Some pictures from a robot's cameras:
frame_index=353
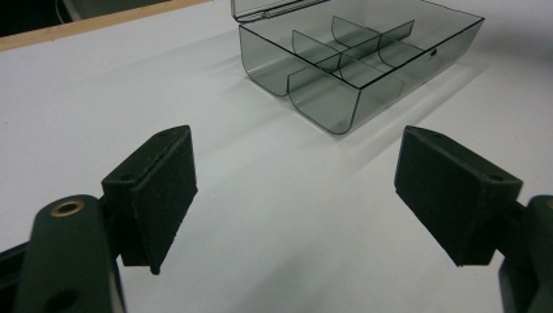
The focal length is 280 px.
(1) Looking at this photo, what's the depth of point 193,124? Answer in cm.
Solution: 21.2cm
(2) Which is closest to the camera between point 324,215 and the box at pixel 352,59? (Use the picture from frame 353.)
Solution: point 324,215
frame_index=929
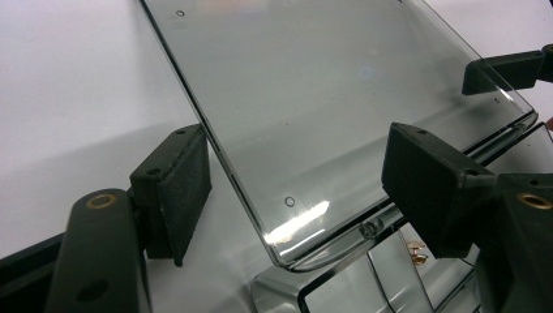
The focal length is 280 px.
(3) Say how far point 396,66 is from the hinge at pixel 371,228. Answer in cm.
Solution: 13.1cm
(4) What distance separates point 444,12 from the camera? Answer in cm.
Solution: 22.8cm
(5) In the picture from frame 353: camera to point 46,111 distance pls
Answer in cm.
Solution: 22.0cm
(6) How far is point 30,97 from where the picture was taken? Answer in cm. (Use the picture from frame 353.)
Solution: 23.3cm
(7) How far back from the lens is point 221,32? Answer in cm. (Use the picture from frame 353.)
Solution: 32.7cm
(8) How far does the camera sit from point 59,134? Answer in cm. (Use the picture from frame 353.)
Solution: 20.2cm
